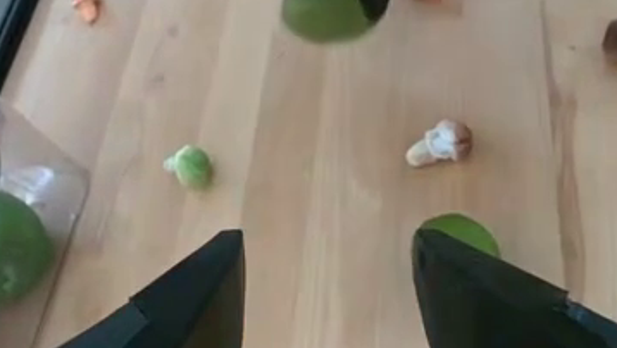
Depth-wise, how much farther is point (33, 28) than point (504, 243)? Reply in plain English.
Answer: Point (33, 28) is 27.3 centimeters farther back.
Point (2, 323) is how far from the camera? Reply in plain English.
Answer: Estimated at 38.2 centimeters.
Determine whether point (56, 254) is positioned at a distance of less than 90 centimeters from the camera.
Answer: Yes.
How far away from the viewer does point (14, 305) sit? Reply in plain English.
Answer: Somewhere near 38.4 centimeters.
